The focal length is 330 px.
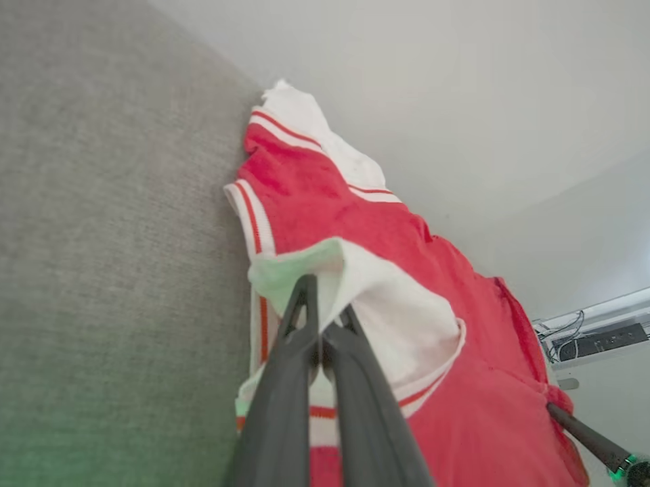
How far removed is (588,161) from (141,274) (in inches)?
26.99

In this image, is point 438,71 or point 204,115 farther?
point 438,71

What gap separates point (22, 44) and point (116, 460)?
18.1 centimetres

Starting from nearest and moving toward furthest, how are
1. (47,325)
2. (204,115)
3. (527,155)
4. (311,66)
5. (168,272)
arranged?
1. (47,325)
2. (168,272)
3. (204,115)
4. (311,66)
5. (527,155)

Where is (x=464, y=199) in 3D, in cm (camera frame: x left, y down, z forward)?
(-25.5, -8.3, 61.6)

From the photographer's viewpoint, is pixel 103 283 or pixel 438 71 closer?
pixel 103 283

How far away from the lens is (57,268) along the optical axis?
0.112 metres

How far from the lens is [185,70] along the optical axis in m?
0.217

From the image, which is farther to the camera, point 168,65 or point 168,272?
point 168,65

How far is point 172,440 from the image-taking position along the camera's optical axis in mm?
112

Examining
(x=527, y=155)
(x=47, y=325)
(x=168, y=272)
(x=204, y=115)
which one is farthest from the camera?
(x=527, y=155)

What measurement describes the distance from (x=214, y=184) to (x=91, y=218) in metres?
0.065

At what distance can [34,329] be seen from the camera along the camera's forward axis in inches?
3.94

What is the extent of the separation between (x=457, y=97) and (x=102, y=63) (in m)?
0.417

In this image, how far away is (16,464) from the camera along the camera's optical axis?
8.4 cm

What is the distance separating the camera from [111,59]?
17.6cm

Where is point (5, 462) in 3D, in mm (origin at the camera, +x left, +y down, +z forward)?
(84, 58, 83)

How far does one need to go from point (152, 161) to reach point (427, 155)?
1.488 feet

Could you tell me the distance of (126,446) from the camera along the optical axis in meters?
0.103

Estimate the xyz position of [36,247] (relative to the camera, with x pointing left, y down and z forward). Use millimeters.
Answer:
(99, 2, 110)

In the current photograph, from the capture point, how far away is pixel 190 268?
146 millimetres

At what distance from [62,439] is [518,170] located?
2.110ft

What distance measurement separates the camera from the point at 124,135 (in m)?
0.157
